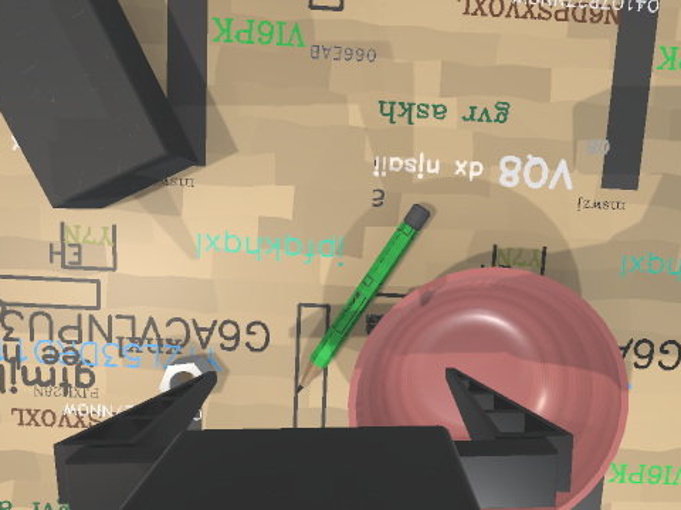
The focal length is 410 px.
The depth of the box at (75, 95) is 155 mm.
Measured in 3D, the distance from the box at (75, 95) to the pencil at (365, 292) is 131 mm.
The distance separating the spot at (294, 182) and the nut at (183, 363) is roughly 93 mm.
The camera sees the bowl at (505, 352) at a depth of 183 mm.
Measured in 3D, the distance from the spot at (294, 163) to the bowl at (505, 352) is 128 mm.
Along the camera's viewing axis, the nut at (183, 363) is 185 mm out.
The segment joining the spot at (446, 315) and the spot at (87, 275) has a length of 162 mm.
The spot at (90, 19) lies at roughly 152 mm from the camera.
